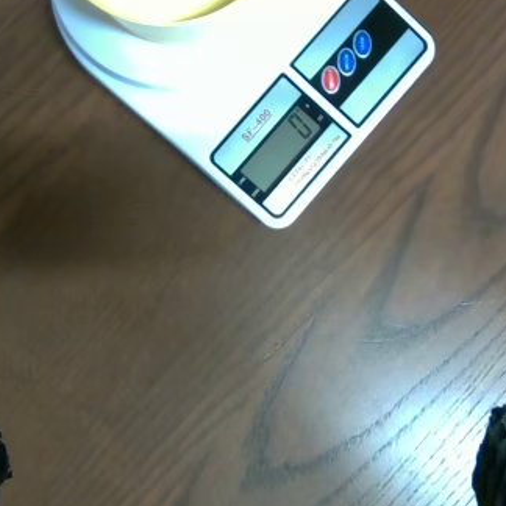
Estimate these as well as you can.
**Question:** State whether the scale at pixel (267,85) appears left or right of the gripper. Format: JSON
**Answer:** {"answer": "right"}

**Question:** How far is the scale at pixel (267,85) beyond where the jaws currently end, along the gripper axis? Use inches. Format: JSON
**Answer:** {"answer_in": 9.6}

